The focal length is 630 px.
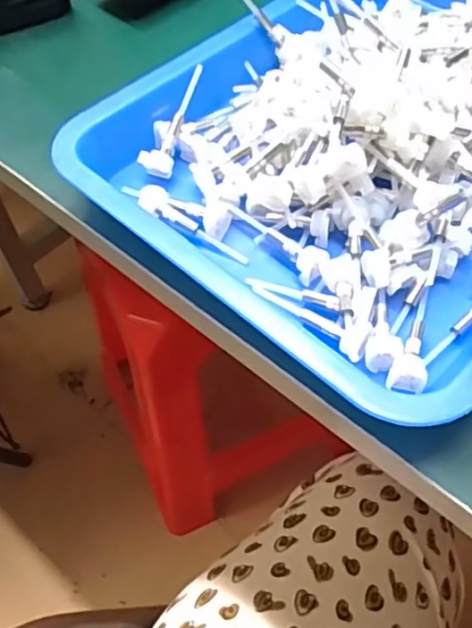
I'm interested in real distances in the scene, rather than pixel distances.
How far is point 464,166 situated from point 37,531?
919 mm

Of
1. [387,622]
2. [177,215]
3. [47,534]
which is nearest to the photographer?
[177,215]

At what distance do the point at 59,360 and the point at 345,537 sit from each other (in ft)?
2.772

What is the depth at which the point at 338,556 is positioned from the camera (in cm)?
46.1

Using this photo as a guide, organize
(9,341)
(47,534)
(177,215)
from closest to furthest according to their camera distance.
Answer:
(177,215) < (47,534) < (9,341)

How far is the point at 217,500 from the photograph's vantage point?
3.088 feet

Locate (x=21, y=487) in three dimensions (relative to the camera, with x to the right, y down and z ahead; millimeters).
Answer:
(-361, 293, 1055)

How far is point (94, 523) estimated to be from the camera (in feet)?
3.357

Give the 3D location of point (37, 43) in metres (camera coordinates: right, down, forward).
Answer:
(-0.138, -0.188, 0.462)

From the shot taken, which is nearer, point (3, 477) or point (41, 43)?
point (41, 43)

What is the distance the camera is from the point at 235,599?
0.443m

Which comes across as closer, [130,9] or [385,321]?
[385,321]

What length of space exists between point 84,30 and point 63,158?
185mm

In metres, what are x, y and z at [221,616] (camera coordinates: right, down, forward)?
(-0.011, 0.218, 0.435)

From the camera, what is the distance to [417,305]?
302 mm

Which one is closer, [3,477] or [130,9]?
[130,9]

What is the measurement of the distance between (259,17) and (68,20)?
160 mm

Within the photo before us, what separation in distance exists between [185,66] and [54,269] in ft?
3.118

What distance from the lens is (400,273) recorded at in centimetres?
29.9

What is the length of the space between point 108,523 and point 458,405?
889mm

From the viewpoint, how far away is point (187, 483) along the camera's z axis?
88.9 centimetres

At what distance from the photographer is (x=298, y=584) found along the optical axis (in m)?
0.444

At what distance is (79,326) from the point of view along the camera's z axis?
1252mm
